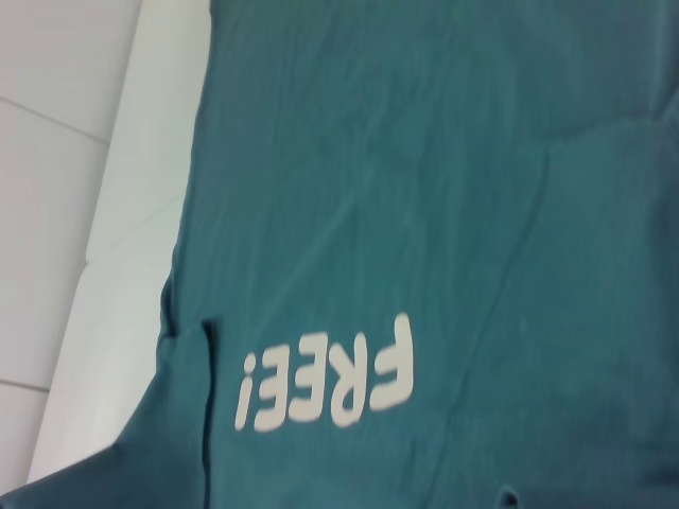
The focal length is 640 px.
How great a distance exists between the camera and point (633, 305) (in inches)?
9.80

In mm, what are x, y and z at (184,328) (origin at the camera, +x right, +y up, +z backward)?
(-143, -63, -571)

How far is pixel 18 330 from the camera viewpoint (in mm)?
875

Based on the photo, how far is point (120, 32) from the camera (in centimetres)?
108.5

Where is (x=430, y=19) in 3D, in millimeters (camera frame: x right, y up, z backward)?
(54, 154, -418)

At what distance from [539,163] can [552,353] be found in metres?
0.093

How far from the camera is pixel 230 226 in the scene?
567 mm

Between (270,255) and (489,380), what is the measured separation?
0.243 metres

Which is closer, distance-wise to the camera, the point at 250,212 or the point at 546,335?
the point at 546,335

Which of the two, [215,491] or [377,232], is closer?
[377,232]

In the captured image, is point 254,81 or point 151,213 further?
point 151,213

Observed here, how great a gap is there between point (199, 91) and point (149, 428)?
0.392m

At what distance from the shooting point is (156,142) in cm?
82.3

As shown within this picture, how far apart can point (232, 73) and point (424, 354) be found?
0.450 m

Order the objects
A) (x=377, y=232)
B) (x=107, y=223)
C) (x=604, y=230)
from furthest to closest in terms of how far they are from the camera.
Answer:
(x=107, y=223)
(x=377, y=232)
(x=604, y=230)

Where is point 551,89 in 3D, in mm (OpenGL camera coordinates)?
(100, 82, -316)

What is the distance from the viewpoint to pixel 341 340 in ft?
1.276

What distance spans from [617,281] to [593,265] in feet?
0.045

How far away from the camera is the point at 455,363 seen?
12.25 inches

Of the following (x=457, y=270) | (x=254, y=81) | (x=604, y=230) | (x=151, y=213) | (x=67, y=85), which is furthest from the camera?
(x=67, y=85)

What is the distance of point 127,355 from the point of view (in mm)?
677

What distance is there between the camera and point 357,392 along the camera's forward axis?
0.362 m

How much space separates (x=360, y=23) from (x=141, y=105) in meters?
0.538
